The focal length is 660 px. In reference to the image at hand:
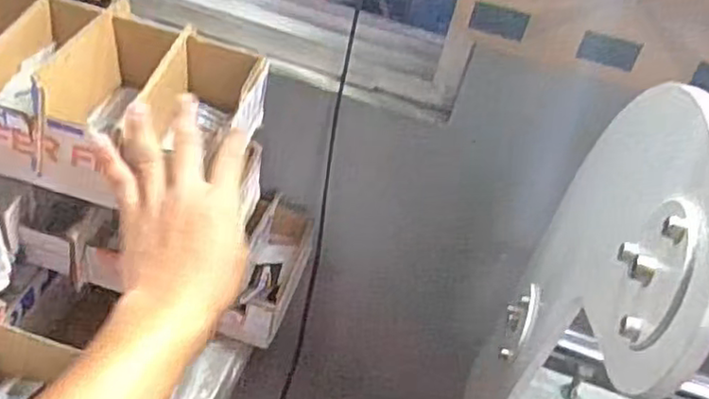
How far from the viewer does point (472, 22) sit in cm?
61.9

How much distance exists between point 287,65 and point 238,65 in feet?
0.372

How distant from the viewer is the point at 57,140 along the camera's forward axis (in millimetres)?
519

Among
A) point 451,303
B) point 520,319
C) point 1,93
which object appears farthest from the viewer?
point 451,303

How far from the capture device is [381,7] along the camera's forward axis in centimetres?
196.3

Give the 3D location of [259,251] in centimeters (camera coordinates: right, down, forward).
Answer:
(-12.2, 6.7, 84.0)

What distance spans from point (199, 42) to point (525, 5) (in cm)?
30.0

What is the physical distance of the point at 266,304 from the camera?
714 millimetres

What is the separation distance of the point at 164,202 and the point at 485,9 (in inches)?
13.75

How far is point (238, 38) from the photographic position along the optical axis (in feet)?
2.450

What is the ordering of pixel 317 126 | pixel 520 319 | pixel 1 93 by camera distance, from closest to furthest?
1. pixel 1 93
2. pixel 520 319
3. pixel 317 126

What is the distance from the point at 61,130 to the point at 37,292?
0.180 meters

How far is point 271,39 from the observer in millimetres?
753

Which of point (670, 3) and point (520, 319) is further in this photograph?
point (520, 319)

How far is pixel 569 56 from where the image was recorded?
0.616 meters

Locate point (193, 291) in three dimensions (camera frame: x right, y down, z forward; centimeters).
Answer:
(-10.2, 5.8, 41.6)

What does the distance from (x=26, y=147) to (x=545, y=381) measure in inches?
23.42

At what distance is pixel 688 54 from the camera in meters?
0.580

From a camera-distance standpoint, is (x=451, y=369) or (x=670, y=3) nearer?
(x=670, y=3)

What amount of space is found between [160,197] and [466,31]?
34.0cm

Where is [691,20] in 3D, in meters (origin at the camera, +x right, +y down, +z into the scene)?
(0.290, -0.154, 0.565)

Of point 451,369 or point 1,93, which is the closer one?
point 1,93

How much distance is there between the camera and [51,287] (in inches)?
24.37
